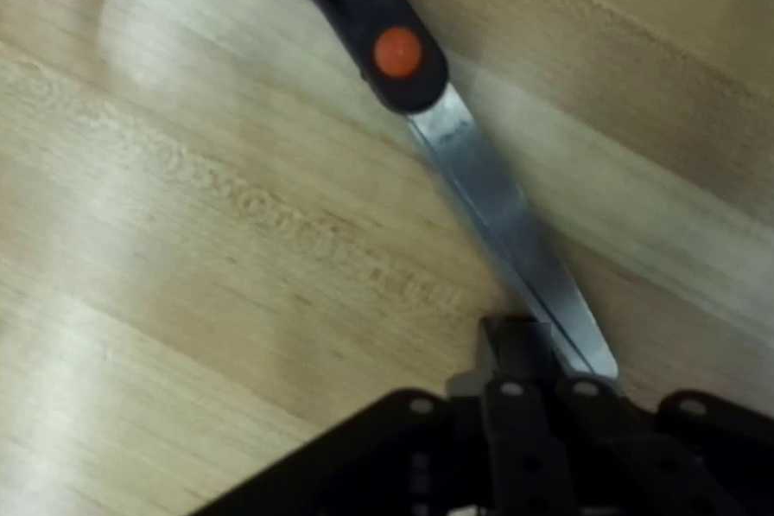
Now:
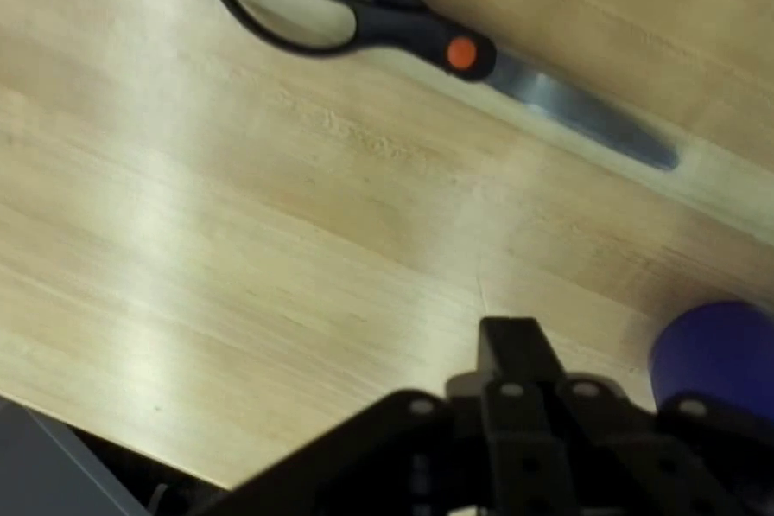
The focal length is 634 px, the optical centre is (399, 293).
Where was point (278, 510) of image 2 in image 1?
on the gripper
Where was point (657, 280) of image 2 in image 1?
hidden
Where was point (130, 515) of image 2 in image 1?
out of view
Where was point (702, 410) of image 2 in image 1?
on the gripper
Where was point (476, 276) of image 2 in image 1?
hidden
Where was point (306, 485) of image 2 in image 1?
on the gripper
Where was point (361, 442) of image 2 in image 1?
on the gripper
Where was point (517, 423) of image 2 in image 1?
on the gripper
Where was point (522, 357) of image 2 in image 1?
on the gripper
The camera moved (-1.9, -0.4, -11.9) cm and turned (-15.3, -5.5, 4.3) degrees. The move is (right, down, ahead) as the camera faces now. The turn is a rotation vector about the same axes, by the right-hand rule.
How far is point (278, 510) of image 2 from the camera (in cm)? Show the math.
Same point in image 1: it moves with the camera, so can't triangulate
Depth by eye ≈ 9.1 cm
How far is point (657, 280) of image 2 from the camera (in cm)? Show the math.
Same point in image 1: hidden, so can't triangulate
Depth by eye ≈ 29.0 cm
